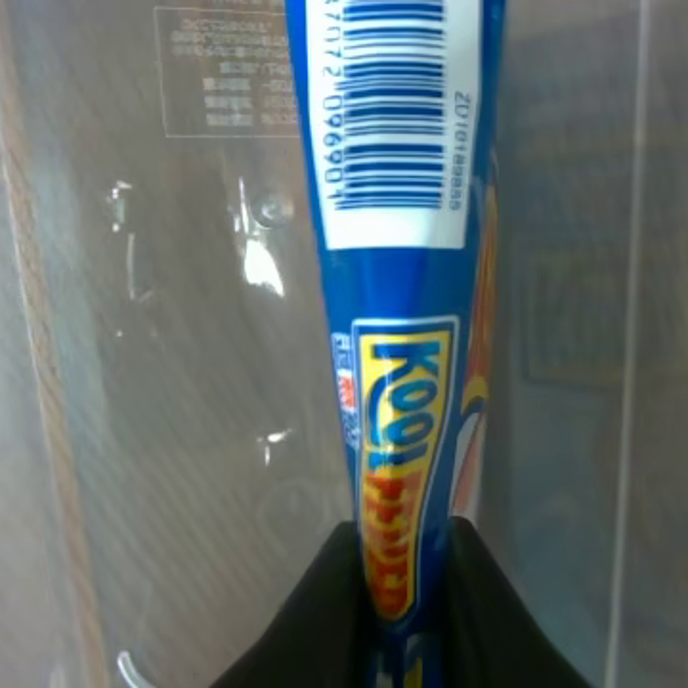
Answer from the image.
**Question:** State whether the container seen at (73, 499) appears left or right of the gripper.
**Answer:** Left

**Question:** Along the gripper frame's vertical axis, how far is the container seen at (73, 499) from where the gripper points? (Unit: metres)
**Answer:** Down 0.032 metres

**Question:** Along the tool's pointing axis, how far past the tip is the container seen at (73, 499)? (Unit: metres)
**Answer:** 0.055 metres

